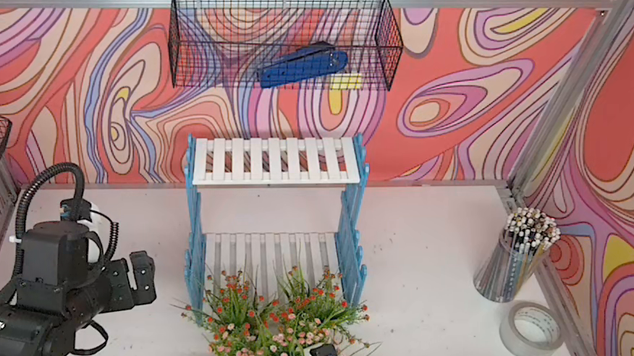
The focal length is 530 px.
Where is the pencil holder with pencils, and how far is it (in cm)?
(527, 235), 90.2 cm
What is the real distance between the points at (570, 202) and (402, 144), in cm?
35.5
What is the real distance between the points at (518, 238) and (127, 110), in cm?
78.9
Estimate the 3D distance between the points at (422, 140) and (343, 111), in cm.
20.2
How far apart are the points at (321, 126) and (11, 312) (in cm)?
81.8
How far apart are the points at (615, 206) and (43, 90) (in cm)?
109.9
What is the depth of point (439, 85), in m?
1.078
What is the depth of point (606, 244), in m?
0.972
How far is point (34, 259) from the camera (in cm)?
52.7
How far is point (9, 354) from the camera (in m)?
0.481
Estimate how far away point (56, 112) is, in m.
1.111
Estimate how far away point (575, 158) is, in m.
1.061
